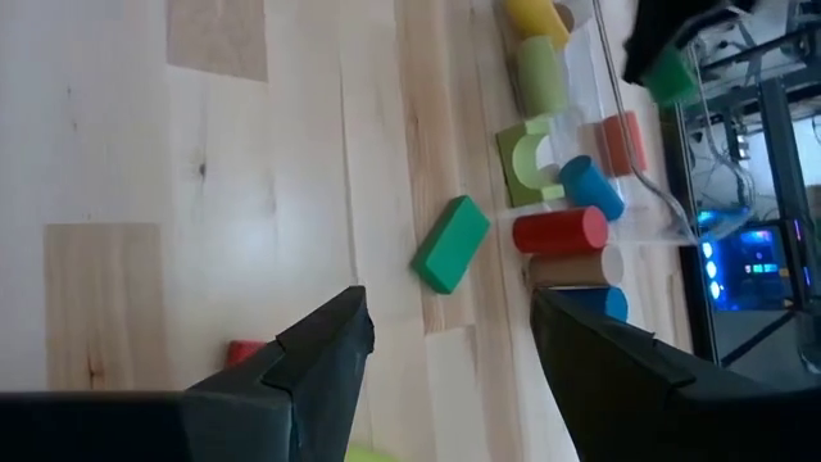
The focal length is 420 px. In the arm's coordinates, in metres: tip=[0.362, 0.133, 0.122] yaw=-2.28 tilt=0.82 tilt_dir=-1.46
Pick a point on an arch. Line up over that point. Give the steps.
Arch: at (530, 159)
Going straight down, the gripper lands at: (291, 309)
Offset right in the picture ≈ 0.176 m
Offset up in the picture ≈ 0.117 m
Picture right, in the arm's axes = (cos(yaw), sin(yaw)) = (cos(-2.28), sin(-2.28)) = (-0.651, -0.759)
Picture up, in the arm's axes = (-sin(yaw), cos(yaw)) = (0.759, -0.651)
Move = offset right × picture right + offset up × picture up = 0.176 × (-0.651, -0.759) + 0.117 × (0.759, -0.651) = (-0.026, -0.210) m
New position = tip + move = (0.362, 0.133) + (-0.026, -0.210) = (0.336, -0.077) m
Length of the move = √((-0.026)² + (-0.210)²) = 0.212 m
Lined up before the move (within 0.02 m)? 0.212 ≥ 0.02, so no
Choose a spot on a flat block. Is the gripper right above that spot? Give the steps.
Flat block: at (450, 241)
Going straight down, the gripper lands at: (291, 309)
Offset right in the picture ≈ 0.094 m
Offset up in the picture ≈ 0.044 m
Picture right, in the arm's axes = (cos(yaw), sin(yaw)) = (cos(-2.28), sin(-2.28)) = (-0.651, -0.759)
Picture up, in the arm's axes = (-sin(yaw), cos(yaw)) = (0.759, -0.651)
Move = offset right × picture right + offset up × picture up = 0.094 × (-0.651, -0.759) + 0.044 × (0.759, -0.651) = (-0.028, -0.100) m
New position = tip + move = (0.362, 0.133) + (-0.028, -0.100) = (0.334, 0.033) m
Length of the move = √((-0.028)² + (-0.100)²) = 0.104 m
Lined up (within 0.02 m)? 0.104 ≥ 0.02, so no
